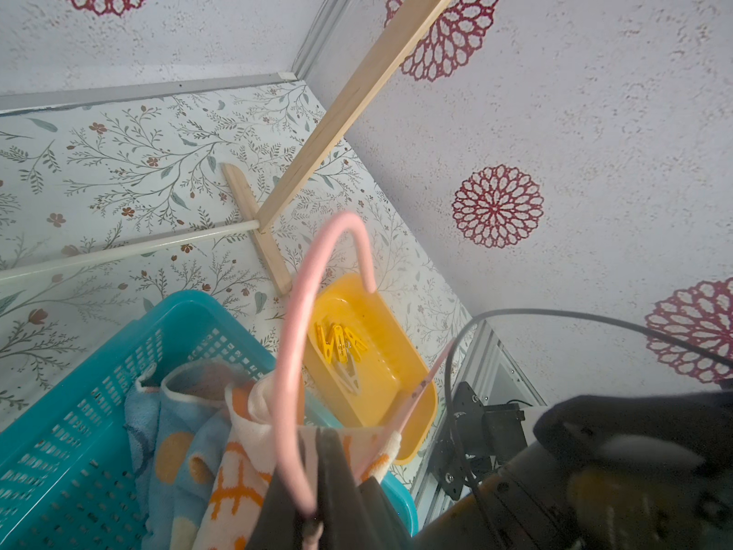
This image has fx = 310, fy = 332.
From the lens, the point at x=42, y=149 is about 12.1 inches away.
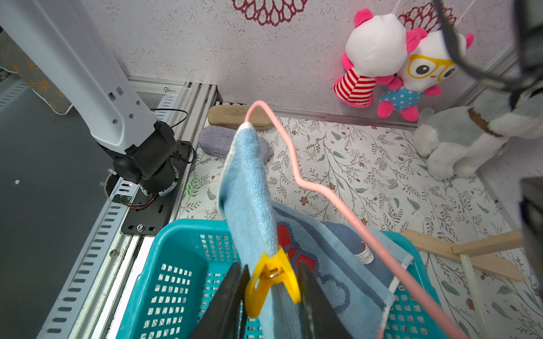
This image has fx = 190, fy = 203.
From the lens, the point at x=355, y=49 is about 16.4 inches away.
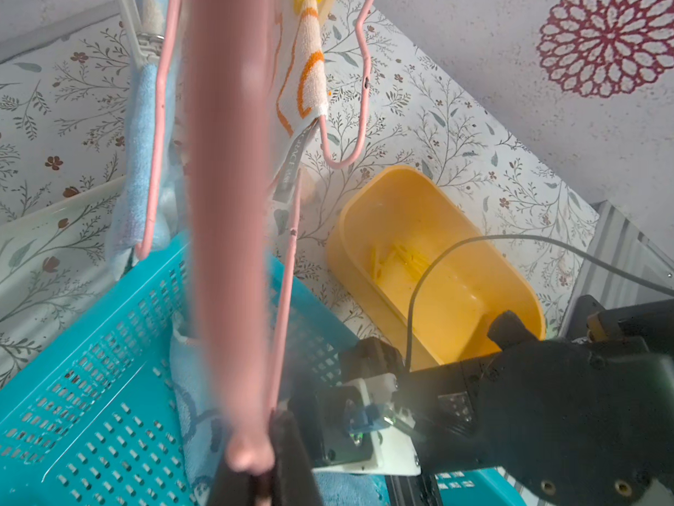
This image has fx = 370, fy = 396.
From the lens, the point at x=56, y=27 is about 15.7 inches away.
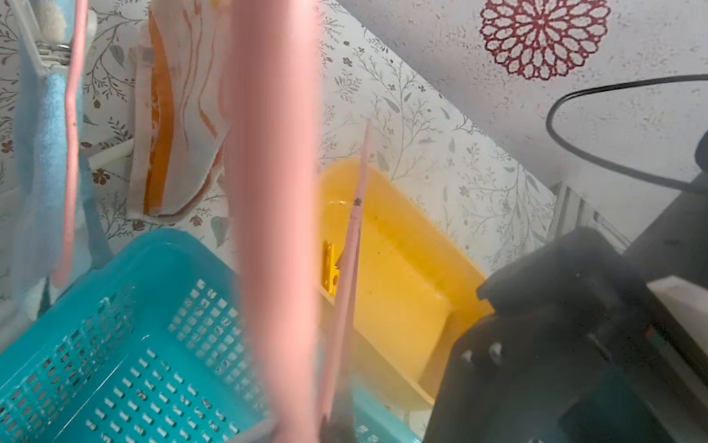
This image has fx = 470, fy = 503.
From the lens, the point at x=538, y=130 is about 30.9 inches away.
